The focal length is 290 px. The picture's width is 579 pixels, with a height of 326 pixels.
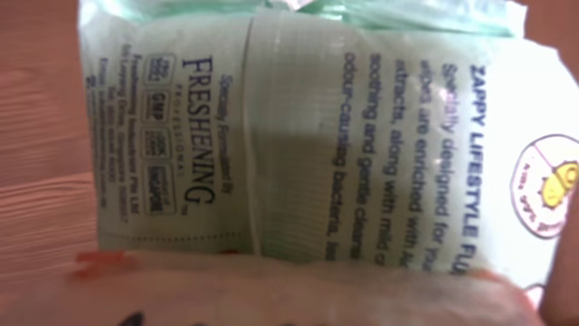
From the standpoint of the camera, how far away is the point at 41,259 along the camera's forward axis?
0.32 meters

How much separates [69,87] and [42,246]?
0.587 feet

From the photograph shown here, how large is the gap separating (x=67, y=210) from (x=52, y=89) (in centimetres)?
13.4

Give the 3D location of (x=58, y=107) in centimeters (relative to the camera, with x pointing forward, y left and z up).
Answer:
(31.8, 25.5, 6.2)

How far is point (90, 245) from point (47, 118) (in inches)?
5.84

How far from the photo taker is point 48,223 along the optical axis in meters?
0.32

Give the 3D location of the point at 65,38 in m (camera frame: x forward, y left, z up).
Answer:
(0.316, 0.245, 0.136)

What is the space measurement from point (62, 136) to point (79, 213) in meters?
0.09

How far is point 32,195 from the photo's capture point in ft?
1.05

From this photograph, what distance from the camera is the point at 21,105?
0.31 metres

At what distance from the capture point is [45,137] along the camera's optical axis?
1.043 feet

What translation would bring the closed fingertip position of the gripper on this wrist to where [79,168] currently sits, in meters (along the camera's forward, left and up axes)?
(0.229, 0.235, 0.028)

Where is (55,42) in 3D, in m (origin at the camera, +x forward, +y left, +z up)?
(0.315, 0.255, 0.132)

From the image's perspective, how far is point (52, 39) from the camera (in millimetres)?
314

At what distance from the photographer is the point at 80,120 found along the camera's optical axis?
32.2 centimetres

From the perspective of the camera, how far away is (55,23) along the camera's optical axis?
0.31m

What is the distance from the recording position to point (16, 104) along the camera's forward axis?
312mm

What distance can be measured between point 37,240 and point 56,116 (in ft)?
0.46

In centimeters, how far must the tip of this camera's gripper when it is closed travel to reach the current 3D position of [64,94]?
35.1
